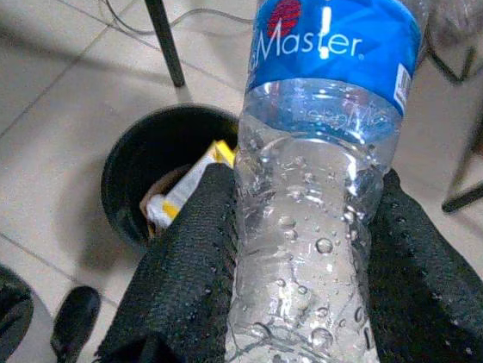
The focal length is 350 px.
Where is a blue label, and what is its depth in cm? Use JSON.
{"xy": [323, 28], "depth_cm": 8.0}
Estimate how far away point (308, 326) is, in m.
0.08
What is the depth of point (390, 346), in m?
0.07
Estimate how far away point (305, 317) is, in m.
0.08
